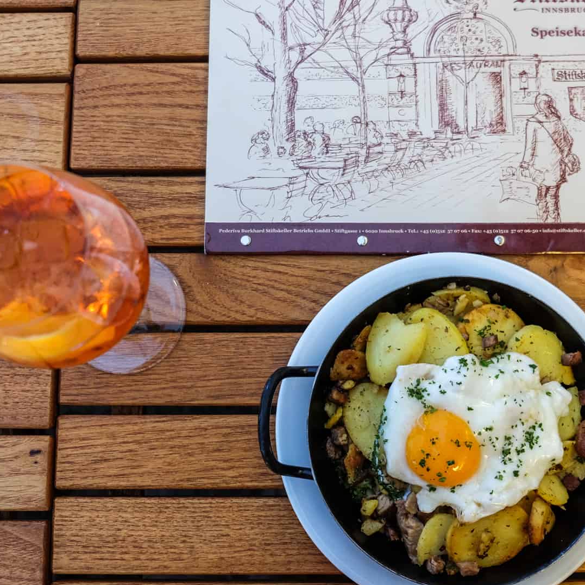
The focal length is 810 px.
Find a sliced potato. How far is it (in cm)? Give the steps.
Pixel: (489, 538)
Endpoints: (448, 552), (526, 526)
Span in pixels = sqrt((526 - 448)^2 + (552 - 526)^2) = 82 px
Actual span ≈ 5.4 cm
Depth = focal length * actual span / span in pixels = 810 * 5.4 / 82 = 53.3 cm
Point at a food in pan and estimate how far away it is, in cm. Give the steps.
Pixel: (458, 429)
Endpoints: (421, 299), (497, 565)
Span in pixels = sqrt((497 - 421)^2 + (565 - 299)^2) = 277 px
Actual span ≈ 18.2 cm
Depth = focal length * actual span / span in pixels = 810 * 18.2 / 277 = 53.2 cm
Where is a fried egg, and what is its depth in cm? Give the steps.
Pixel: (472, 431)
Endpoints: (382, 444), (566, 413)
Span in pixels = sqrt((566 - 382)^2 + (444 - 413)^2) = 187 px
Actual span ≈ 12.0 cm
Depth = focal length * actual span / span in pixels = 810 * 12.0 / 187 = 52.0 cm
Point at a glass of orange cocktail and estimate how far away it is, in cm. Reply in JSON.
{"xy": [49, 271], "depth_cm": 46.6}
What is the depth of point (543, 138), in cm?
63.1
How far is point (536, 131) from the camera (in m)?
0.632
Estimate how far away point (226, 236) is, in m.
0.620
